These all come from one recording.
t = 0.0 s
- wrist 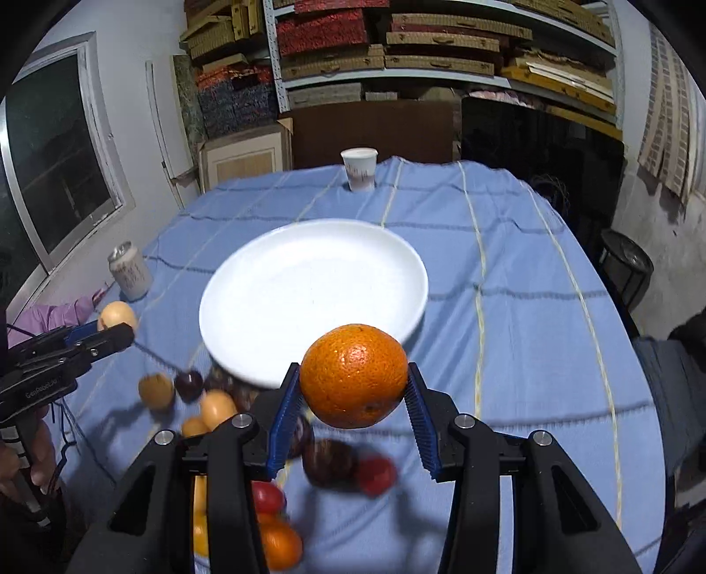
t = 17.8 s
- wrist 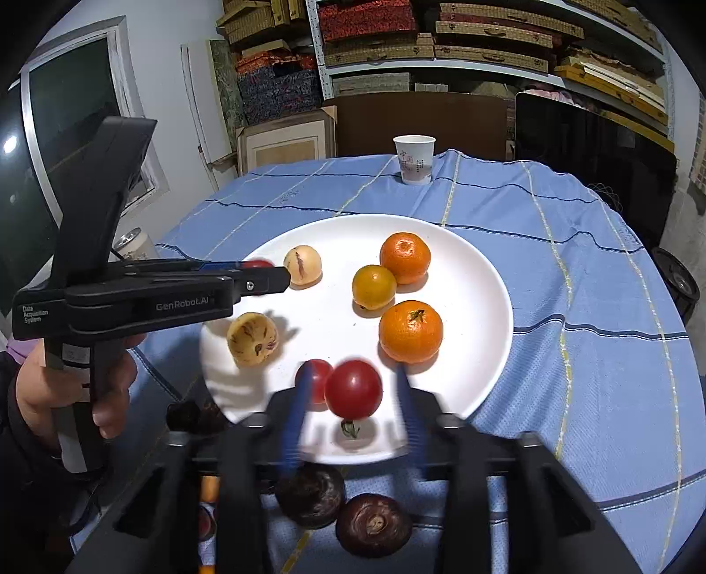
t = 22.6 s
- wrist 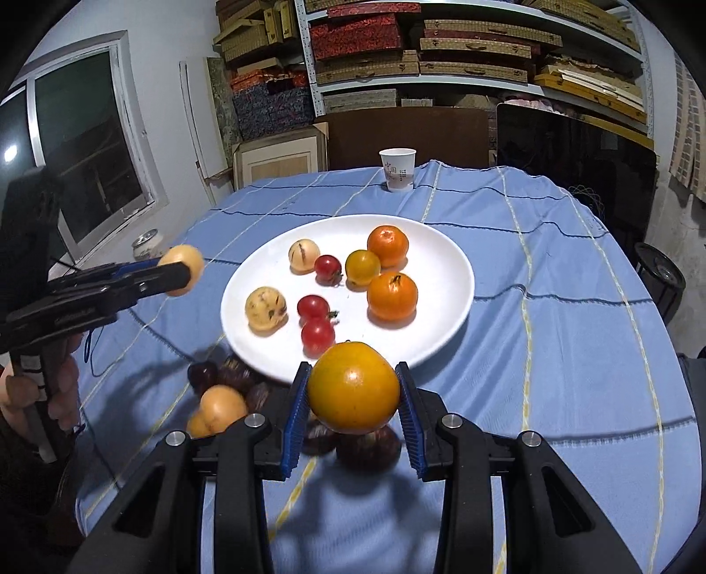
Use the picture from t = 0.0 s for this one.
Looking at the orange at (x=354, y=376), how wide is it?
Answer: 44 millimetres
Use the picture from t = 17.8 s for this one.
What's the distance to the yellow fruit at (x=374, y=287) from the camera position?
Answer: 218 millimetres
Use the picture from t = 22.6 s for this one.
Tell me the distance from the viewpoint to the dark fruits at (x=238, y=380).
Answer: 207 millimetres
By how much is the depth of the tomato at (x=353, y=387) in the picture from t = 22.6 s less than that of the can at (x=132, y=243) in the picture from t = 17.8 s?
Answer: 189 millimetres
